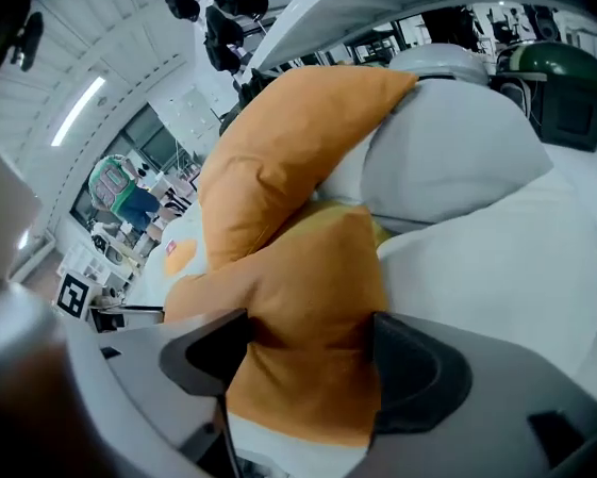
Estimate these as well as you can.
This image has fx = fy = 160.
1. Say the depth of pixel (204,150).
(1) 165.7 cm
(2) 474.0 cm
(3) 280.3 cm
3
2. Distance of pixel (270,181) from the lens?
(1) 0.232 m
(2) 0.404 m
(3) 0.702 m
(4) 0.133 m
1
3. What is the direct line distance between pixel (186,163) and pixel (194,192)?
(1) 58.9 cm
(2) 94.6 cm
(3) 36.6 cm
2
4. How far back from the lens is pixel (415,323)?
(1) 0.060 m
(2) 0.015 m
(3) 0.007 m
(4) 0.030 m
1
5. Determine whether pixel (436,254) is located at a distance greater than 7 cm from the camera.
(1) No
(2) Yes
2
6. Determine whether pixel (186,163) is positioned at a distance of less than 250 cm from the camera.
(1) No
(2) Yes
1
